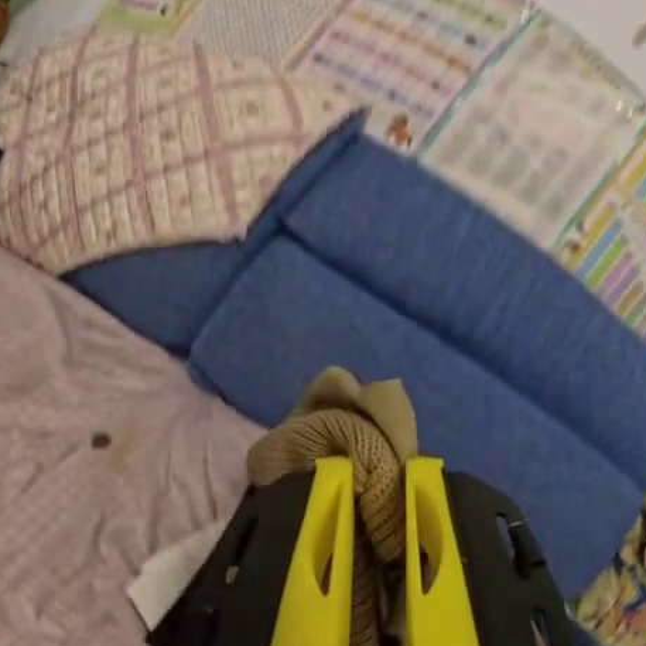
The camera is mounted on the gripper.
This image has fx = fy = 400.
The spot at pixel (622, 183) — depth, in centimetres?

163.7

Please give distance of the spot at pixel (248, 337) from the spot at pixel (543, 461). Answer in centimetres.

102.5

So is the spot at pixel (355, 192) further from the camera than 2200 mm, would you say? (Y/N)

N.

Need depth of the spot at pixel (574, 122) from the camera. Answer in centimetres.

165.8

